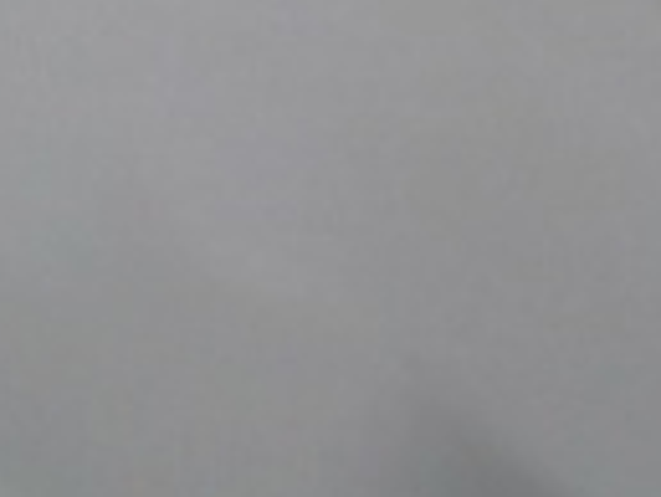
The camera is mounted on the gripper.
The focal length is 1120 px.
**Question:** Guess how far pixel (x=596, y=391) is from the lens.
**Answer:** 16.0 centimetres

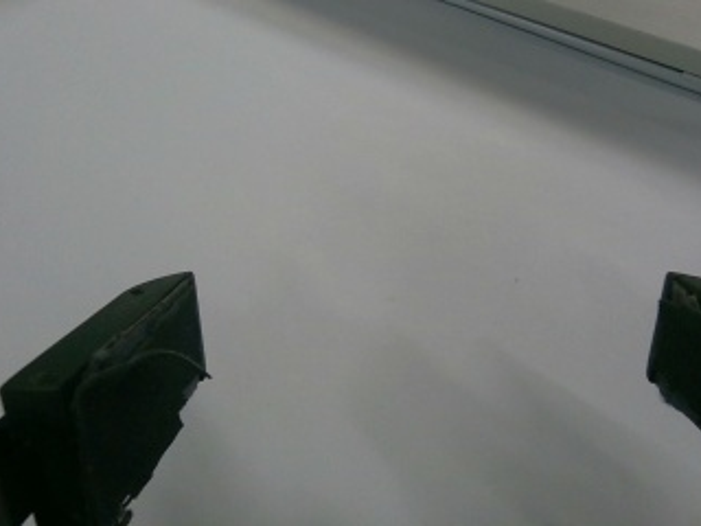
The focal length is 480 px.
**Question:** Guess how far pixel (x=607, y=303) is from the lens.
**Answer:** 13.5 centimetres

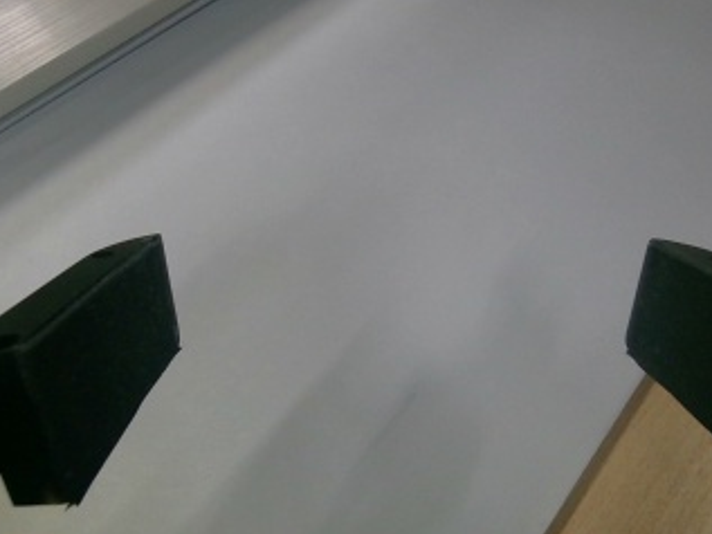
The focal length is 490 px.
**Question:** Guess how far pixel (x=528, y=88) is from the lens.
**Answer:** 19.4 centimetres

